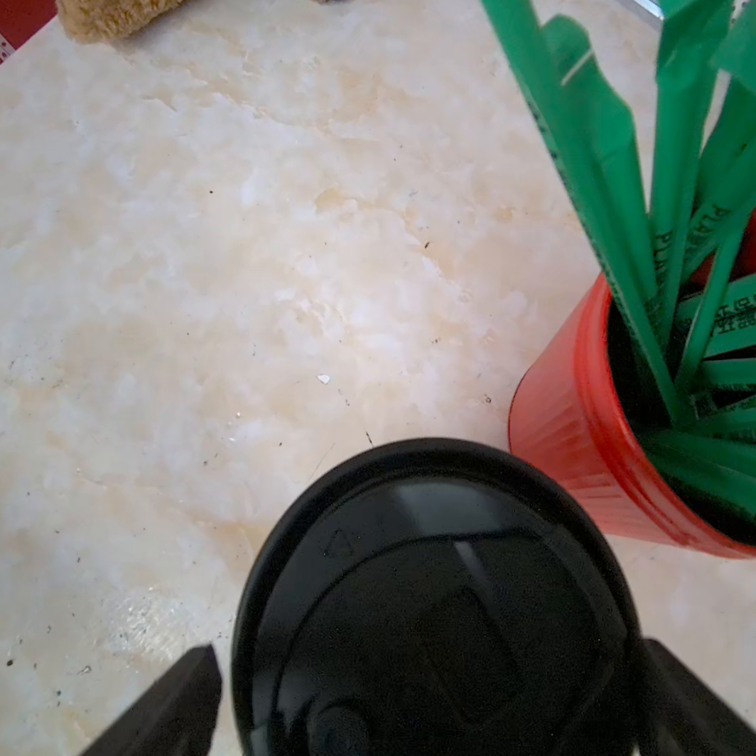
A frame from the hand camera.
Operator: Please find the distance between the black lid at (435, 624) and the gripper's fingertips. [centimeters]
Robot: 1.3 centimeters.
